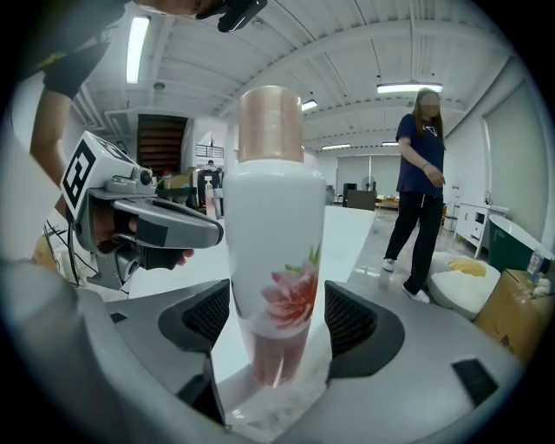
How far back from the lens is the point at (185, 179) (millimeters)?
2470 mm
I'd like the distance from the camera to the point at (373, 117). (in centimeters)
258.9 cm
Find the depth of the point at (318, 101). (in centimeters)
236.7 cm
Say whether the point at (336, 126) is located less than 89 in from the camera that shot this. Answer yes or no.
no
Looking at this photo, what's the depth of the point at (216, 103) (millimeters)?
2279 mm
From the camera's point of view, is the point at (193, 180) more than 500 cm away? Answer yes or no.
no
